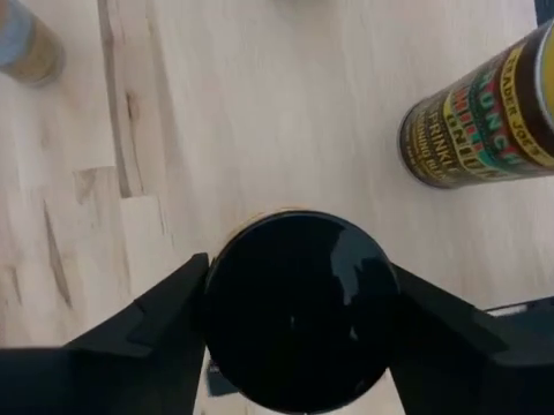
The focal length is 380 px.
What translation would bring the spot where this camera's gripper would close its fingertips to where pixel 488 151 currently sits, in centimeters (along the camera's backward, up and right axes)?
(-2.8, 4.0, 7.0)

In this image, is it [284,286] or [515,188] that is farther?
[515,188]

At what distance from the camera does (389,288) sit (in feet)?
0.28

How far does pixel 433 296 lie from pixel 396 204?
12.4 centimetres

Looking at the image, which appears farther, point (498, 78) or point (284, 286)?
point (498, 78)

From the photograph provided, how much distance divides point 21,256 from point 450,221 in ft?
1.15

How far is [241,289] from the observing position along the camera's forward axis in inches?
3.19

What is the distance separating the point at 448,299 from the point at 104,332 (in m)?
0.07

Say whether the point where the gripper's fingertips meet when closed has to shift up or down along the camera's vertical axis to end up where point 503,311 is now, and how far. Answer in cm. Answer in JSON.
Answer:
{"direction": "down", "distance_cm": 3.6}

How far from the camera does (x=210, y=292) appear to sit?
0.08 meters

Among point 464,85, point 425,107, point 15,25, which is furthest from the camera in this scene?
point 15,25

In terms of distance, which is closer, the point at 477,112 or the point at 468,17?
the point at 477,112

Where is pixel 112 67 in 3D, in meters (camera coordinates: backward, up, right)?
(-0.335, 0.128, -0.150)

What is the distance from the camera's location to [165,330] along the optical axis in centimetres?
6.4

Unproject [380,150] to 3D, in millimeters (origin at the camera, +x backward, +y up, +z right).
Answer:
(-200, 30, 54)

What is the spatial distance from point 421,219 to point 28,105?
0.34 meters

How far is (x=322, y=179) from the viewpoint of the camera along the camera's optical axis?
19.7cm

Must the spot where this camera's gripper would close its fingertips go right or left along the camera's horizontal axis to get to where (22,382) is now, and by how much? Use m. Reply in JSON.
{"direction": "left", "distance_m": 0.029}

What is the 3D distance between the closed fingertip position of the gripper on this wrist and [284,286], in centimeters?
2.8

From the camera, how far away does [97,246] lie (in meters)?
0.33

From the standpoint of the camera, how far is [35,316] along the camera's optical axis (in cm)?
32.6

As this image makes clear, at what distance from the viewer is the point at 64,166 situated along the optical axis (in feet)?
1.08

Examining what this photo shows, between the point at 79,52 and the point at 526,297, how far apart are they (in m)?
0.39

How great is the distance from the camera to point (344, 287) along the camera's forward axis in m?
0.08

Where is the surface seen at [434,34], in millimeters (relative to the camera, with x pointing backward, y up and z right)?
(-203, 92, 83)

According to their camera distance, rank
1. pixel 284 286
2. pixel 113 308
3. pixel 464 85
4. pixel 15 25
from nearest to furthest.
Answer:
pixel 284 286
pixel 464 85
pixel 15 25
pixel 113 308
